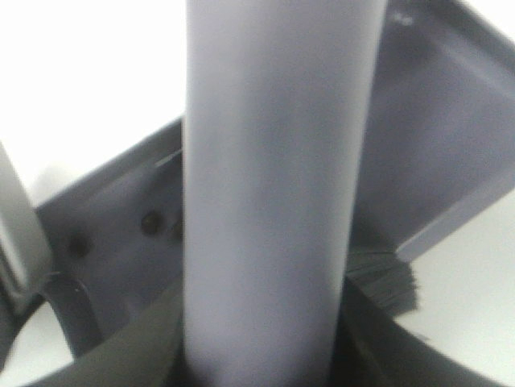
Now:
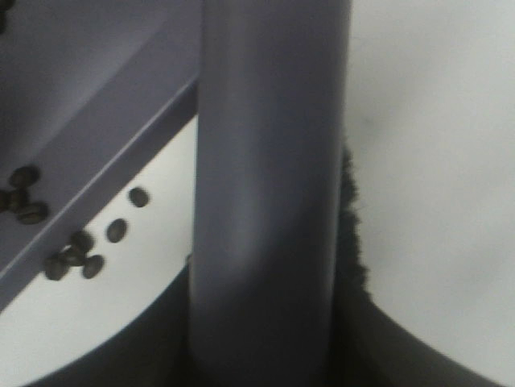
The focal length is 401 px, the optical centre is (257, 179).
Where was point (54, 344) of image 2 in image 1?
out of view
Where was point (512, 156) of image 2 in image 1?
out of view
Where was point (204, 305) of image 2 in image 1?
on the gripper
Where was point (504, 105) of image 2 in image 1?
out of view
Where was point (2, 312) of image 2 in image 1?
out of view
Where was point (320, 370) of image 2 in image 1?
on the gripper
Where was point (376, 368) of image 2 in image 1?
on the gripper
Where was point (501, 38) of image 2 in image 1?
out of view
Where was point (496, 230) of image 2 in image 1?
out of view
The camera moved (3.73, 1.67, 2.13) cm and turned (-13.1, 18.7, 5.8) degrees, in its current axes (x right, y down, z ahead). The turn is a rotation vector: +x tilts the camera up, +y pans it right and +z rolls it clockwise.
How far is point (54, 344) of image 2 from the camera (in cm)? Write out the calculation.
Same point in image 1: out of view, so can't triangulate
Estimated depth ≈ 16.2 cm
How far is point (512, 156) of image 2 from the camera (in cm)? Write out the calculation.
Same point in image 1: out of view, so can't triangulate
Estimated depth ≈ 16.8 cm
